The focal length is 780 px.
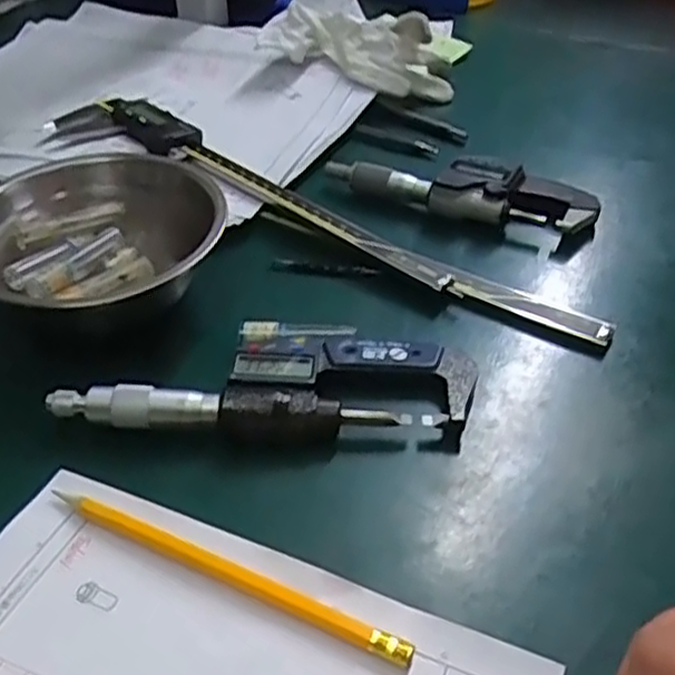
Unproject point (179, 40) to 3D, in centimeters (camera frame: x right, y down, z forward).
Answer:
(-11.7, -22.0, 58.0)

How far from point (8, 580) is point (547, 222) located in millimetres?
321

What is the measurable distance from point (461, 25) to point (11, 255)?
0.40 m

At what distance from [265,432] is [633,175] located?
0.999ft

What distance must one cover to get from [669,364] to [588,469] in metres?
0.08

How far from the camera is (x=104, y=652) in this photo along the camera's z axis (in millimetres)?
269

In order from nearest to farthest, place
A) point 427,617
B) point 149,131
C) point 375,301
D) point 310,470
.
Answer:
point 427,617
point 310,470
point 375,301
point 149,131

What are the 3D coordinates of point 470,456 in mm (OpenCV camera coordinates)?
(56, 50, 333)

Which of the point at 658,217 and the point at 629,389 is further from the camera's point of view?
the point at 658,217

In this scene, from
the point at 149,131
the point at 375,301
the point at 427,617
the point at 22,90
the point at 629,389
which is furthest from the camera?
the point at 22,90

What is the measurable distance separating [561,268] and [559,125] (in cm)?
16.3

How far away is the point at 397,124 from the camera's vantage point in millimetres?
520

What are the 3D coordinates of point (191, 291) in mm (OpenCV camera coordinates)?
(-78, -25, 419)

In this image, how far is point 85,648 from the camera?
0.27 meters

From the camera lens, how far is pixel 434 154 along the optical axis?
1.645 feet

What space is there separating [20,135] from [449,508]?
35.2 cm

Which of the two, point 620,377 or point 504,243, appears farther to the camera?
point 504,243

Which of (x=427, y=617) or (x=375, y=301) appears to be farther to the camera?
(x=375, y=301)

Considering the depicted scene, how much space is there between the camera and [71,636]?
27.3 centimetres

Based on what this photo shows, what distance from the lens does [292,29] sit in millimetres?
533

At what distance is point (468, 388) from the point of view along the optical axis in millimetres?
344

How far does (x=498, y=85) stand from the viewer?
1.800ft

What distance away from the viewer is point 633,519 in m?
0.31
